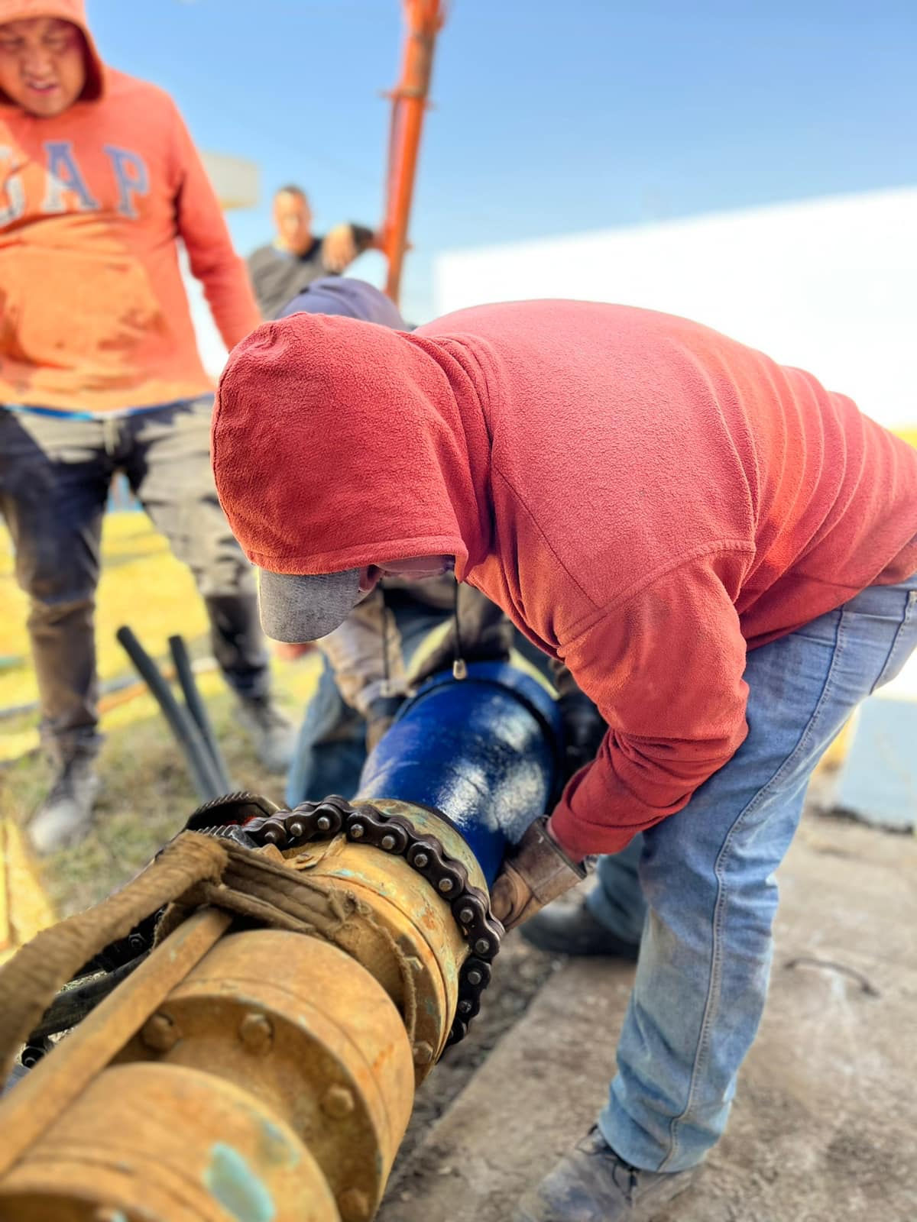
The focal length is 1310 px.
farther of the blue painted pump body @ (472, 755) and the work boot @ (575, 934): The work boot.
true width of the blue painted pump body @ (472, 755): 0.8 ft.
